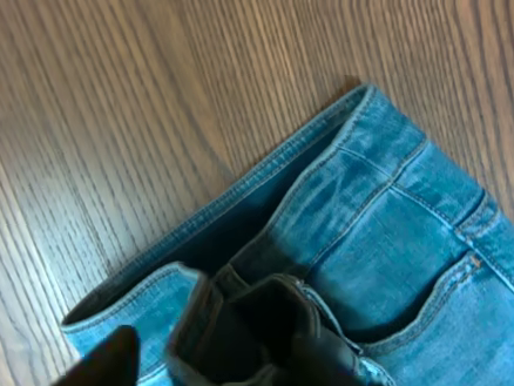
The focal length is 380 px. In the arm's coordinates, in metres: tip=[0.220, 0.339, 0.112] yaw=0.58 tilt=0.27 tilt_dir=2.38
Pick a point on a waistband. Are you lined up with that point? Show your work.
Waistband: pixel (228, 223)
Spot straight below the gripper: (229, 233)
Error right in the image ~ 0.000 m
Error up in the image ~ 0.005 m
Image right, in the arm's axes = (cos(yaw), sin(yaw)) = (cos(0.58), sin(0.58)) = (0.836, 0.548)
Image up, in the arm's axes = (-sin(yaw), cos(yaw)) = (-0.548, 0.836)
Move = error right * image right + error up * image up = 0.000 * (0.836, 0.548) + 0.005 * (-0.548, 0.836) = (-0.003, 0.004) m
Goal = tip + move = (0.220, 0.339) + (-0.003, 0.004) = (0.217, 0.343) m
Distance to move = sqrt((-0.003)**2 + 0.004**2) = 0.005 m
Lined up (within 0.02 m)? 0.005 < 0.02, so yes
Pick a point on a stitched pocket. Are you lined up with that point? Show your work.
Stitched pocket: pixel (427, 306)
Spot straight below the gripper: (229, 233)
Error right in the image ~ 0.108 m
Error up in the image ~ -0.039 m
Image right, in the arm's axes = (cos(yaw), sin(yaw)) = (cos(0.58), sin(0.58)) = (0.836, 0.548)
Image up, in the arm's axes = (-sin(yaw), cos(yaw)) = (-0.548, 0.836)
Move = error right * image right + error up * image up = 0.108 * (0.836, 0.548) + (-0.039) * (-0.548, 0.836) = (0.112, 0.027) m
Goal = tip + move = (0.220, 0.339) + (0.112, 0.027) = (0.332, 0.366) m
Distance to move = sqrt(0.112**2 + 0.027**2) = 0.115 m
Lined up (within 0.02 m)? 0.115 >= 0.02, so no
